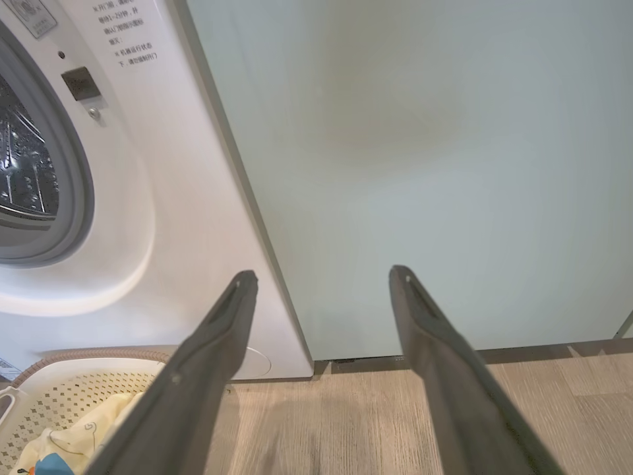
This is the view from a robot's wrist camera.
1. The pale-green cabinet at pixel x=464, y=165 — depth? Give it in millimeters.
Approximately 264 millimeters.
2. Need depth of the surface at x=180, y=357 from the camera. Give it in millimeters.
Looks like 72 millimeters.
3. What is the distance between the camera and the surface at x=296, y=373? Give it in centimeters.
50.6 centimeters from the camera.
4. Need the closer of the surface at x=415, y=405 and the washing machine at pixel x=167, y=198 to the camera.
It looks like the washing machine at pixel x=167, y=198 is nearer.
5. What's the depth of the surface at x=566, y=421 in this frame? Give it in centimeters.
Looks like 43.2 centimeters.
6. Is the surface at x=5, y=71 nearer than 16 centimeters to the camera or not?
No
